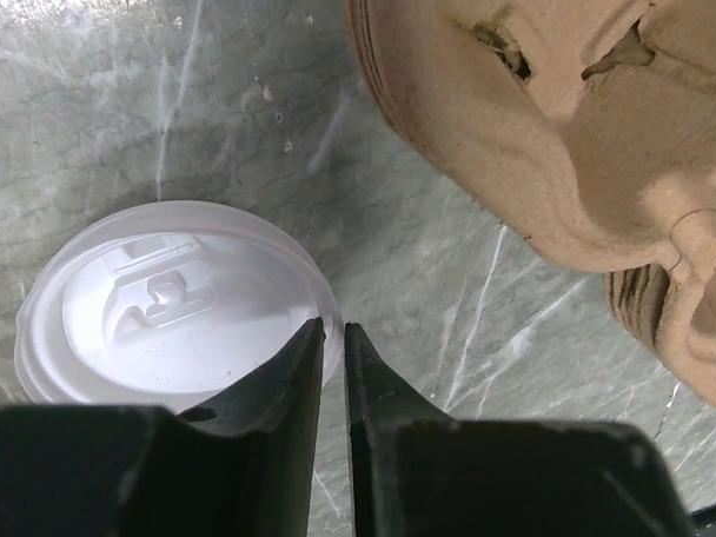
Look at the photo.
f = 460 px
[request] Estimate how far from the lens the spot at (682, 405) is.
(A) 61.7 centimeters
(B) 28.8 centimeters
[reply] (B)
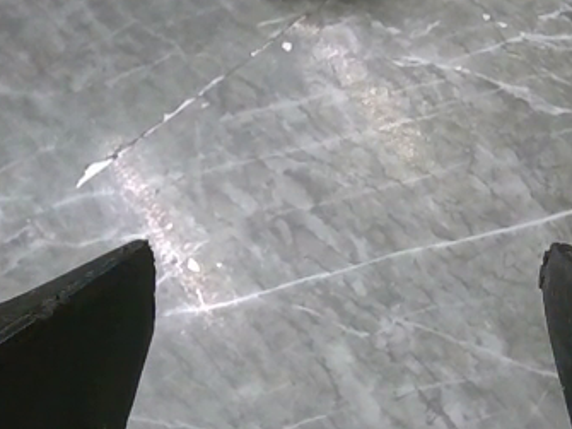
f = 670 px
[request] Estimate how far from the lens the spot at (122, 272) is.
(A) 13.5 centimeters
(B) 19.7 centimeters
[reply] (A)
